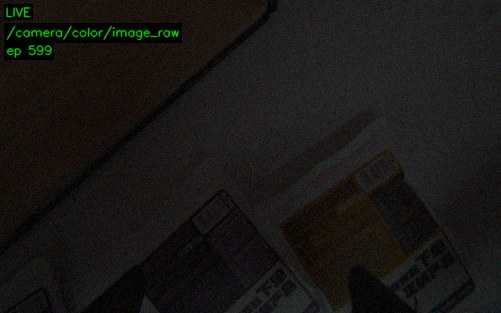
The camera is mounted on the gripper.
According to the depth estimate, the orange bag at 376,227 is 12.8 cm from the camera.
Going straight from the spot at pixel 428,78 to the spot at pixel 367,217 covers 9.4 cm.
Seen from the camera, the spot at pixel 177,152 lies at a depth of 14.5 cm.
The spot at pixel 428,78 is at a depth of 14.1 cm.
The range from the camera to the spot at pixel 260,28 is 14.6 cm.
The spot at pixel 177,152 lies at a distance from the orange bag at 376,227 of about 13.5 cm.
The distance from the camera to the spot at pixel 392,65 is 14.2 cm.
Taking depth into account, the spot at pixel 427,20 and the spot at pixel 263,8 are 10.8 cm apart.
